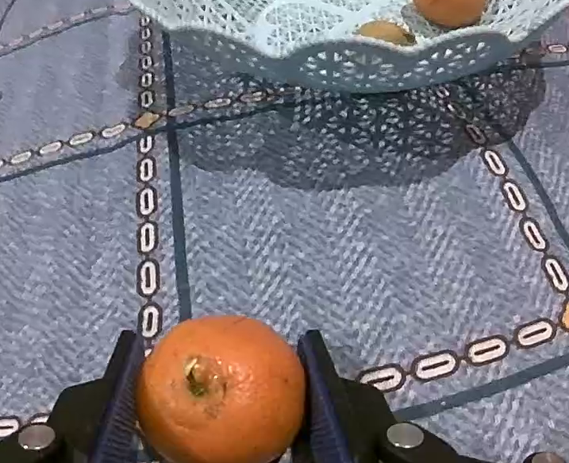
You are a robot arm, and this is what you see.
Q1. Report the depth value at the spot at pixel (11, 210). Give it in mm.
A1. approximately 181 mm

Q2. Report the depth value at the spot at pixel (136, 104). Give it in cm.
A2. approximately 21.2 cm

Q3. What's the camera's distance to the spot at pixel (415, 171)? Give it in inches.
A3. approximately 6.7 in

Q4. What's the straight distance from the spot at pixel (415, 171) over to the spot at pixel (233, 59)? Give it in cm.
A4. approximately 7.5 cm

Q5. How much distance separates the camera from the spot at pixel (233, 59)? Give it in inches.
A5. approximately 6.3 in

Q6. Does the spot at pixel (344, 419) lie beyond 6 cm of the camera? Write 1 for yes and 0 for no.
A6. 1

